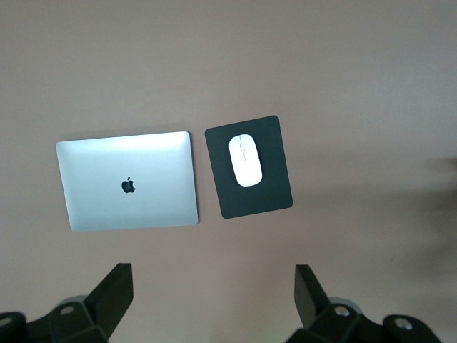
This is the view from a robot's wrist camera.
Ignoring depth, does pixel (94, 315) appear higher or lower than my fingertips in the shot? Lower.
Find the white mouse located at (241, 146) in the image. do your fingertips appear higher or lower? Lower.
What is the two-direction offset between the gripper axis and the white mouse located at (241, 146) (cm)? 3.3 centimeters right / 8.5 centimeters up.
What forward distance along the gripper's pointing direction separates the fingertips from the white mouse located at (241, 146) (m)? 0.435 meters.
